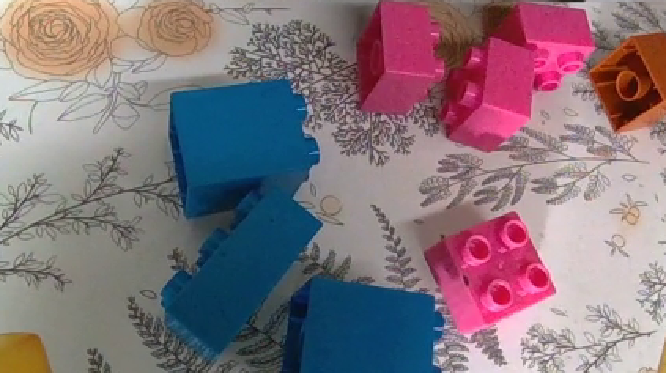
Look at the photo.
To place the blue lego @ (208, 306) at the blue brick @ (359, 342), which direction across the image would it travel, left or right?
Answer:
right
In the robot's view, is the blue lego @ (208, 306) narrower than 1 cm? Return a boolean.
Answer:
false
